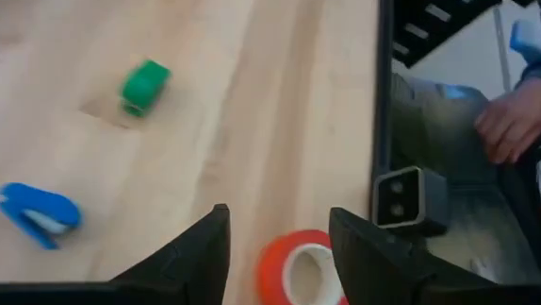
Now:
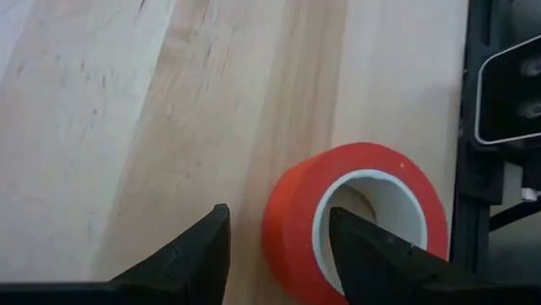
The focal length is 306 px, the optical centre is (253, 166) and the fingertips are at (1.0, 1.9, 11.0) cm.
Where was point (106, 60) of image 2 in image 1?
[170, 180]
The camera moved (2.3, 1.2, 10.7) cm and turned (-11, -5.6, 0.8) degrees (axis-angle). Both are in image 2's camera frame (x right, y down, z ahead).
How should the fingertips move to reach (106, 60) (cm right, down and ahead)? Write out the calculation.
Same point in image 1: (170, 180)
Lens distortion: small
With the camera's turn undone = (170, 180) rotated by (11, 5.6, -0.8) degrees = (201, 122)
Shift in x = 201 - 106 = 95 px
Pixels from centre = 201 - 253 = -52 px
Depth = (focal length × move right - pixels from centre × move ahead) / shift = (306 × 2.3 - (-52) × 10.7) / 95 = (703.8 - (-556.4)) / 95 = 1260.2 / 95 = 13.3 cm
Right of the camera = (x - centre x) × depth / focal length = (106 - 253) × 13.3 / 306 = -6.4 cm
Down from the camera = (y - centre y) × depth / focal length = (60 - 166) × 13.3 / 306 = -4.6 cm
Offset = (right, down, depth) - fingertips = (-6.4, -4.6, 13.3) - (1.0, 1.9, 11.0) = (-7.4, -6.5, 2.3) cm
If I closed now, would that point be between the fingertips? no
